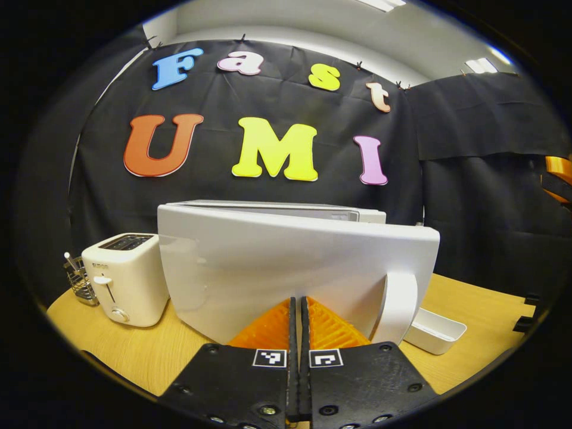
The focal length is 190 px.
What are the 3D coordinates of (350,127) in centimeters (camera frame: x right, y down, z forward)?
(29.7, -47.8, 78.8)

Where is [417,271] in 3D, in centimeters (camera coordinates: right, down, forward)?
(10.1, 5.1, 11.5)

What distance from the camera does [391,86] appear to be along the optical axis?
886 mm

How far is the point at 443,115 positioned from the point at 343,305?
132.9 cm

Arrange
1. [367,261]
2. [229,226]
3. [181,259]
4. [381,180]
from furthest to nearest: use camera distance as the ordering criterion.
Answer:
[381,180] > [181,259] > [229,226] > [367,261]

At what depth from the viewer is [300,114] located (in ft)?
2.450

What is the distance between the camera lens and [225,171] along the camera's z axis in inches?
25.60

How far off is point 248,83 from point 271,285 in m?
0.907

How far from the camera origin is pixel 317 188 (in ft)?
2.469

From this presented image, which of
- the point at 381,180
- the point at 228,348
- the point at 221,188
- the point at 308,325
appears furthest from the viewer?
the point at 381,180

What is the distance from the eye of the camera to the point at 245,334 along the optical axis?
0.293 feet

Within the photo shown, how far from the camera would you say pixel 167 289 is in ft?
1.078

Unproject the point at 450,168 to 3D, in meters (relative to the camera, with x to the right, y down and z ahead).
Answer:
(0.917, -0.303, 0.749)

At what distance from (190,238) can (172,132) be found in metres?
0.628

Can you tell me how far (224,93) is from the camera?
0.626 metres

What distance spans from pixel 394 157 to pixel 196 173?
36.37 inches

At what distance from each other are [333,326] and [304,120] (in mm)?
863

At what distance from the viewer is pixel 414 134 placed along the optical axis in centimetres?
89.2

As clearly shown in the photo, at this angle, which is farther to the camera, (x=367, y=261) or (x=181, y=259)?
(x=181, y=259)

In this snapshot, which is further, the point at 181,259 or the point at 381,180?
the point at 381,180

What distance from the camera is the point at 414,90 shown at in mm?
837

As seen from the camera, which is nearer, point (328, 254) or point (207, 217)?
point (328, 254)

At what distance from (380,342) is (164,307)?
40.5 cm
